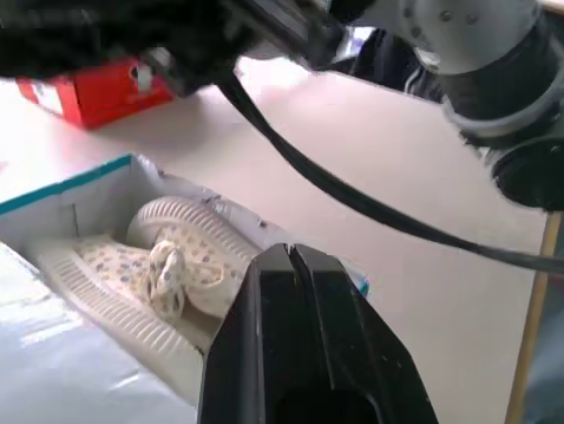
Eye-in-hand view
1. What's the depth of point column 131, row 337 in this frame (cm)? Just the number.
23.6
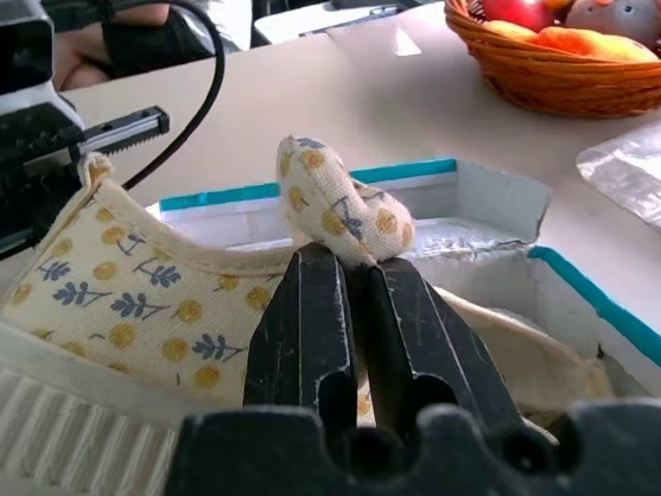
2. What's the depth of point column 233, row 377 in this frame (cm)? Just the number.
10.6
